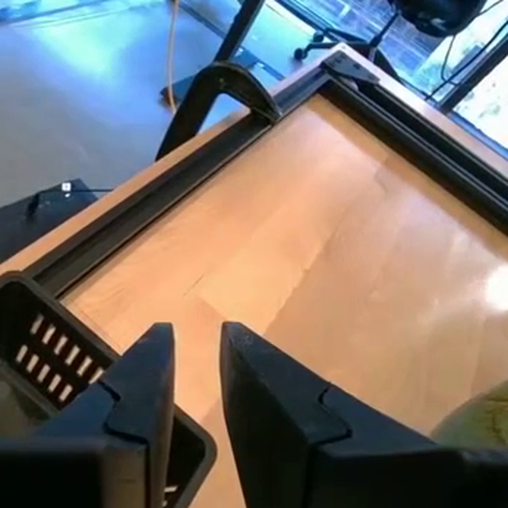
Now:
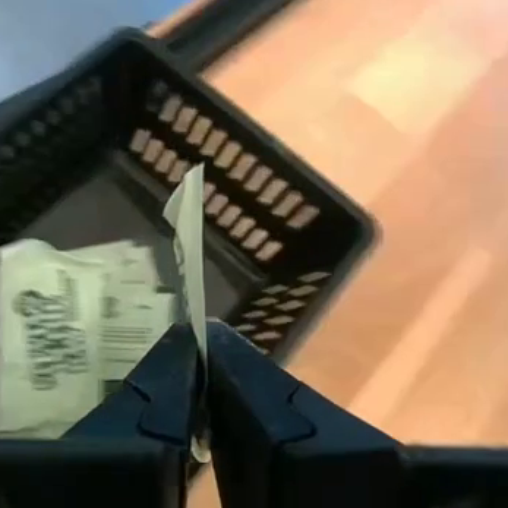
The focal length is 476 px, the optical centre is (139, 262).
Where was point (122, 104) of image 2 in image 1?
[5, 326]
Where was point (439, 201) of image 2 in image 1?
hidden
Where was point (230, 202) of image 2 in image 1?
hidden
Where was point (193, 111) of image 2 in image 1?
[67, 339]
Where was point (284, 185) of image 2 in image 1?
hidden
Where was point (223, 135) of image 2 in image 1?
[92, 360]
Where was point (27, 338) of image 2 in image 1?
out of view
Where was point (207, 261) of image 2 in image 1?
hidden
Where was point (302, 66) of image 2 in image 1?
[162, 275]
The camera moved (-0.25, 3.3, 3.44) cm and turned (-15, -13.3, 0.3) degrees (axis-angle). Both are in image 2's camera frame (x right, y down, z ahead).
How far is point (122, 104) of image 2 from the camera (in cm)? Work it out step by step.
Same point in image 1: (5, 326)
Lens distortion: small
Without the rotation = (5, 326) rotated by (15, 13.3, -0.3) degrees = (119, 200)
Parallax in y = 200 − 104 = 96 px
Pixels from centre = 200 − 262 = -62 px
Depth = (focal length × move down − pixels from centre × move ahead) / parallax = (476 × 3.3 − (-62) × 3.44) / 96 = (1570.8 − (-213.28)) / 96 = 1784.08 / 96 = 18.6 cm
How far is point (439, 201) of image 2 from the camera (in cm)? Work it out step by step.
Same point in image 1: hidden, so can't triangulate
Depth by eye ≈ 22.6 cm
